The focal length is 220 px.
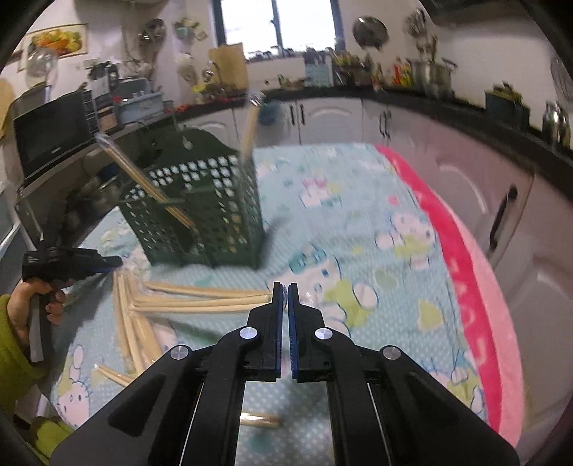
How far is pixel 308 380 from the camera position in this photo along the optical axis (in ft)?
0.214

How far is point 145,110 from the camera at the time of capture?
3.328 ft

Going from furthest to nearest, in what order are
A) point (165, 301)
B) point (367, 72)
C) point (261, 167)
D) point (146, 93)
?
point (367, 72) > point (146, 93) > point (261, 167) > point (165, 301)

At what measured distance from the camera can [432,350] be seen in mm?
146

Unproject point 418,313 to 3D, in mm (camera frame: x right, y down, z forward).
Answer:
(134, 78, 180)

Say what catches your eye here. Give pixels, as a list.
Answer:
- microwave (50, 133)

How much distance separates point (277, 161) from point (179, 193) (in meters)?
0.329

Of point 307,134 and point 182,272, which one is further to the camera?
point 307,134

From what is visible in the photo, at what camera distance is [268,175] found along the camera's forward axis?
1.578 feet

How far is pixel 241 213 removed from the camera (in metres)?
0.220

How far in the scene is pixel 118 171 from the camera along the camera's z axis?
3.110 feet

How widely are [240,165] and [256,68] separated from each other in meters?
1.886

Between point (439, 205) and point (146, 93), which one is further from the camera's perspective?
point (146, 93)

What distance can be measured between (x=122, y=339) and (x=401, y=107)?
0.963m

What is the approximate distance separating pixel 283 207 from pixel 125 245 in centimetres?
30.4

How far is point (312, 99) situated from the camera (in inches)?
45.65

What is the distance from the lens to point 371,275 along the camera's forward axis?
0.752 feet

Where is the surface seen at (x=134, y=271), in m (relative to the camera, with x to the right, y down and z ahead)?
(-0.228, 0.054, 0.275)
